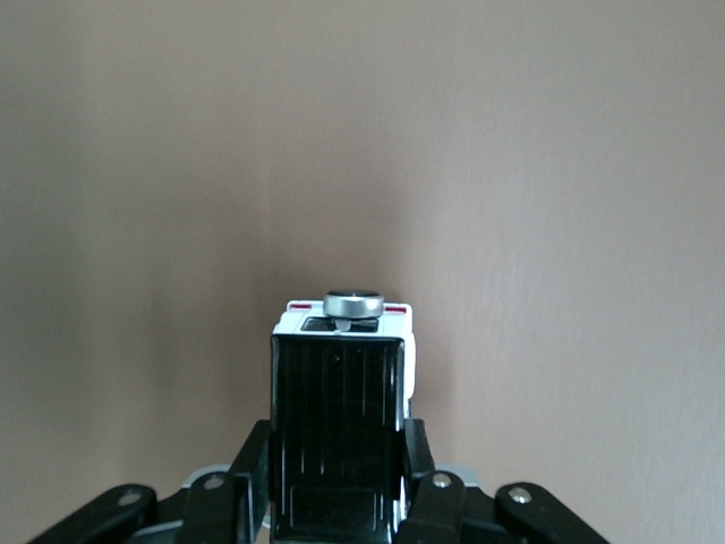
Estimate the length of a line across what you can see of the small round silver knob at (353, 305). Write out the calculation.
Actual size ≈ 2.0 cm
Edge pixels: (323, 304), (383, 307)
Size in the image = √((383 − 323)² + (307 − 304)²) = 60 px
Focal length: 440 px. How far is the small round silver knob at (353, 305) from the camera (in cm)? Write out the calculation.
Distance from the camera = focal length × actual size ÷ size in the image = 440 × 2.0 ÷ 60 = 14.7 cm
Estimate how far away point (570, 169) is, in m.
0.17
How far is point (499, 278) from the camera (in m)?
0.18
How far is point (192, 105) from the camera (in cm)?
18.1
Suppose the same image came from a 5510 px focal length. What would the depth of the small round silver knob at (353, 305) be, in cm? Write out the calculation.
Distance from the camera = focal length × actual size ÷ size in the image = 5510 × 2.0 ÷ 60 = 183.7 cm
